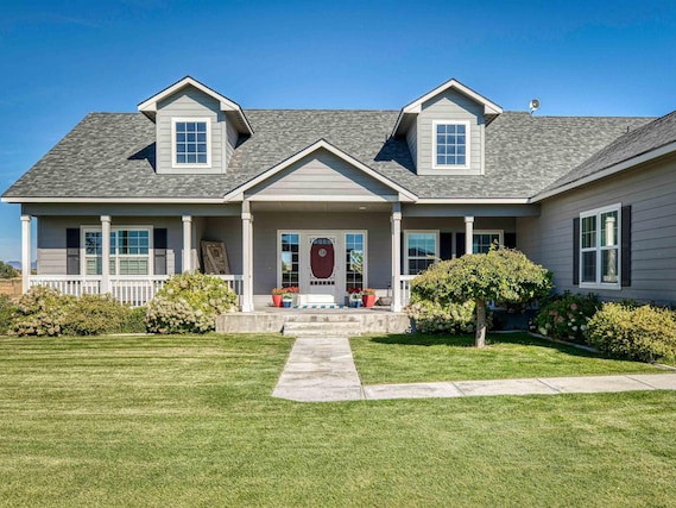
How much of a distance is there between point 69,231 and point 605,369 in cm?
1442

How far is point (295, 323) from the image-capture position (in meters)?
12.3

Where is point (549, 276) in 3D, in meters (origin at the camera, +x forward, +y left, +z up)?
(10.51, -4.53, -0.48)

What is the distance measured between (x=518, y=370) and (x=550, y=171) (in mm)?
9126

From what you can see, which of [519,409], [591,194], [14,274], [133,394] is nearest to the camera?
[519,409]

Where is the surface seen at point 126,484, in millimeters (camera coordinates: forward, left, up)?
(3796, 1598, -1744)

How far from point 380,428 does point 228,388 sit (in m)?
2.63

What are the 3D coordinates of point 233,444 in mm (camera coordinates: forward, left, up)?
(4620, 966, -1760)

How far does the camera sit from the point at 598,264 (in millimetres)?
11019

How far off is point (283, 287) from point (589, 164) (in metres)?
9.39

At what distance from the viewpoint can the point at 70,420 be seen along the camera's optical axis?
5435 millimetres

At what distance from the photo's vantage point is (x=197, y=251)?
580 inches

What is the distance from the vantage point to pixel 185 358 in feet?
29.8

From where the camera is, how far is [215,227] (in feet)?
51.8

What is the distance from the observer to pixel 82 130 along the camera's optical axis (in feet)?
56.2

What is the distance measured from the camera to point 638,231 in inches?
377

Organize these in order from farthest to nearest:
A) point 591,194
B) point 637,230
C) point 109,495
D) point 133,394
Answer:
1. point 591,194
2. point 637,230
3. point 133,394
4. point 109,495

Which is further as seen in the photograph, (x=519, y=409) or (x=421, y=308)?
(x=421, y=308)

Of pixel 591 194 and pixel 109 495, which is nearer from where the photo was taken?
pixel 109 495

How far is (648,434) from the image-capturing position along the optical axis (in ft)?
15.3

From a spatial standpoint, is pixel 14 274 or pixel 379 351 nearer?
pixel 379 351

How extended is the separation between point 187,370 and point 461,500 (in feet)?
18.6

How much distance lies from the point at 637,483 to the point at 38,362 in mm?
9149
